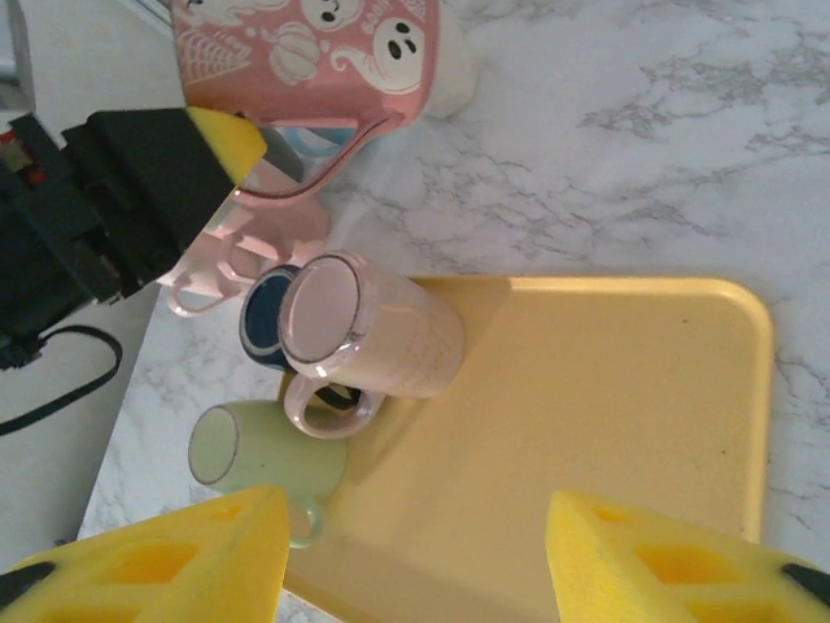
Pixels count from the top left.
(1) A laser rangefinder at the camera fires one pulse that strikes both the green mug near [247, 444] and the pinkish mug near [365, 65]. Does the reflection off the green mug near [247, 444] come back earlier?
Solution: no
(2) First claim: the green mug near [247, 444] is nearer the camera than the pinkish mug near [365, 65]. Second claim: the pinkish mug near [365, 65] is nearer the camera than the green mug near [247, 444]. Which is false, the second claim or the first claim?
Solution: the first claim
